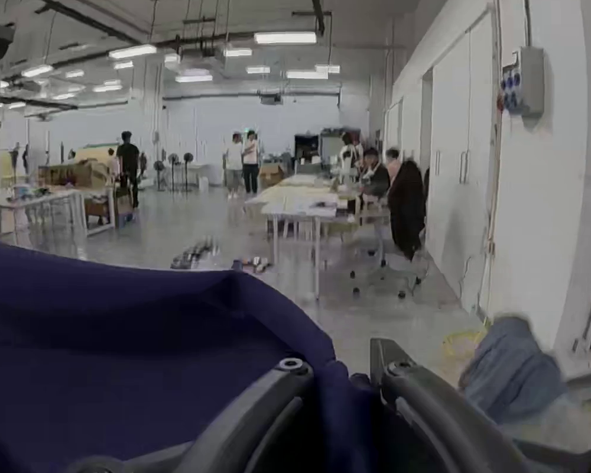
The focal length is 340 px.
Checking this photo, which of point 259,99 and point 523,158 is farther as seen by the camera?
point 259,99

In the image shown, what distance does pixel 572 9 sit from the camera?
0.877 metres

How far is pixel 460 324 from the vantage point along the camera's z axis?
225.8 centimetres

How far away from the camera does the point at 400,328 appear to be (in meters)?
2.312

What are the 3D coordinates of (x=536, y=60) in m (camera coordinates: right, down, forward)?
(1.219, -0.892, 1.246)

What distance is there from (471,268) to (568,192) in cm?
123.6

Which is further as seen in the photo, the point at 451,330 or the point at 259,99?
the point at 259,99

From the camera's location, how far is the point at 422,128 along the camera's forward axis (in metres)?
3.701

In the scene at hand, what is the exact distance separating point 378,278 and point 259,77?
170.90 inches

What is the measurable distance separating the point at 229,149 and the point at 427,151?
3.643 meters

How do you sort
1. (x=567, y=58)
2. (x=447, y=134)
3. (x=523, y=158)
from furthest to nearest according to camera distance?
(x=447, y=134) > (x=523, y=158) > (x=567, y=58)

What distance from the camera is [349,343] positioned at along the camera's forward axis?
2.182 metres

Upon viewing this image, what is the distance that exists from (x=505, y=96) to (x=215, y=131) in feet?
17.532

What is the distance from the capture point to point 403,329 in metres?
2.292

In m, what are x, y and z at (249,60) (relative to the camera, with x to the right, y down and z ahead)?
(-0.943, -3.166, 5.578)

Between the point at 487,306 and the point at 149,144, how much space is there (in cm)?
631.7

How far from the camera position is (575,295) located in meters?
1.191

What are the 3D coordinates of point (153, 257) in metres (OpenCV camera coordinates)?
(-1.686, 0.273, 3.818)

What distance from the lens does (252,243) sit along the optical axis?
14.429ft

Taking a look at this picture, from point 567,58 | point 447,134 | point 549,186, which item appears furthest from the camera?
point 447,134

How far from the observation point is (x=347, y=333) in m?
2.316

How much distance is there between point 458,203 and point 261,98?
14.162 feet

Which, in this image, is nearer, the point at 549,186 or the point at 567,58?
the point at 567,58
